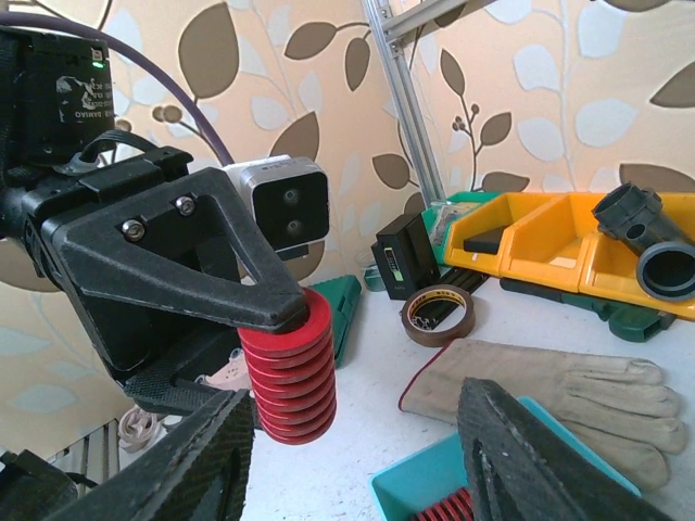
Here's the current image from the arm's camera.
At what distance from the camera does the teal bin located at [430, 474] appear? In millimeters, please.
approximately 327 mm

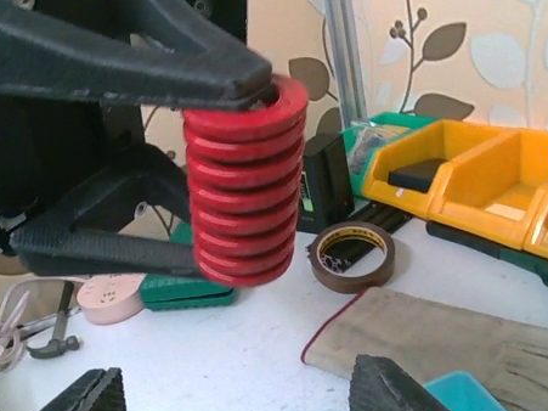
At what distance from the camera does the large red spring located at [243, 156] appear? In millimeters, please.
approximately 105 mm

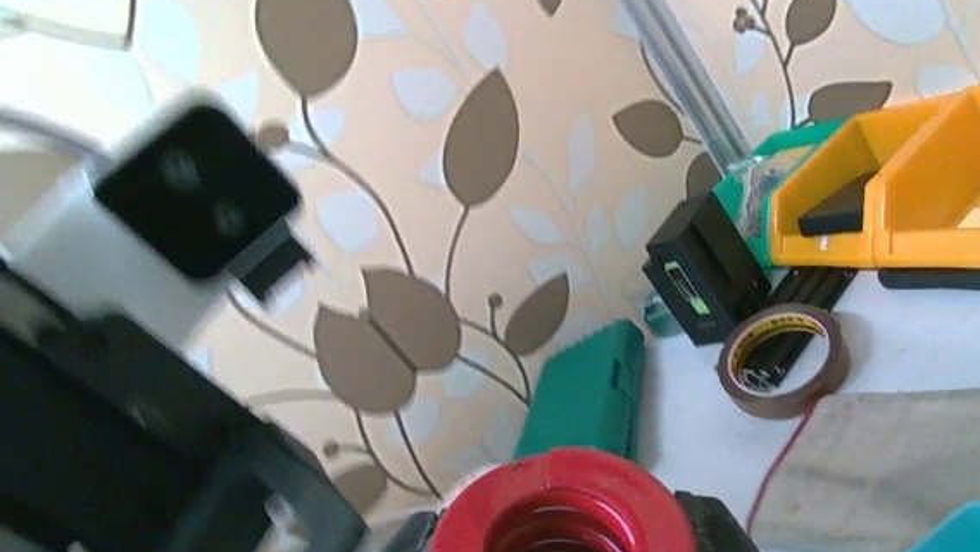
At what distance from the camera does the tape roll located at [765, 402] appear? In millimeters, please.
approximately 504 mm

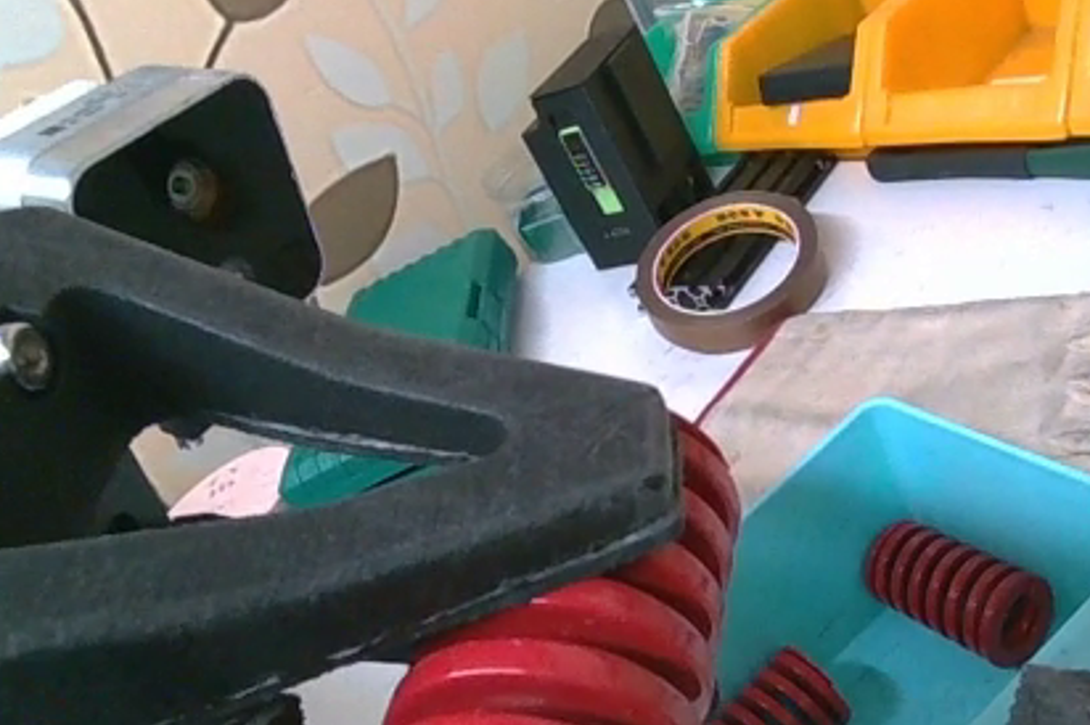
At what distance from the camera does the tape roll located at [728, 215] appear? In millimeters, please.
approximately 568 mm

